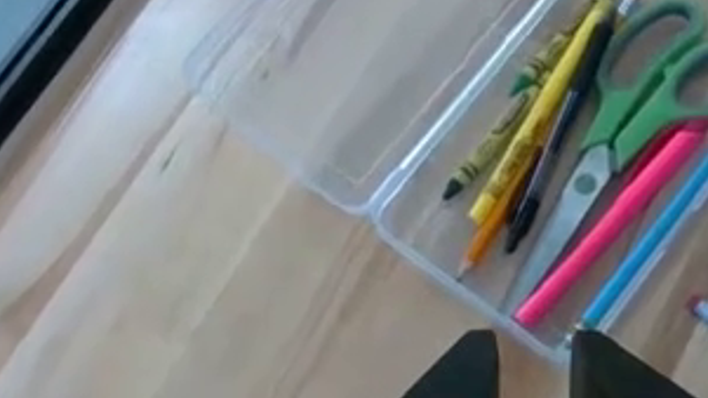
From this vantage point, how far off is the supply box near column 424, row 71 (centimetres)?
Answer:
43.3 centimetres
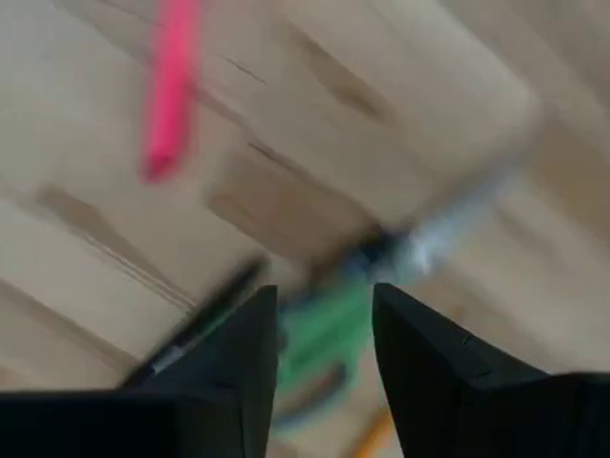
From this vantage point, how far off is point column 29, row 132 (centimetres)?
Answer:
17.7 centimetres
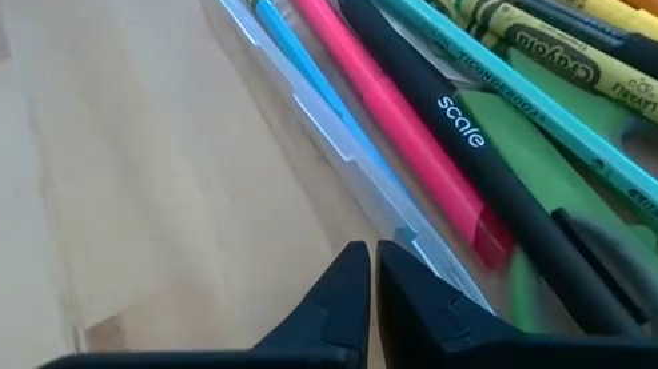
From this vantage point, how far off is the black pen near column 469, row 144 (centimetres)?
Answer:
12.7 centimetres
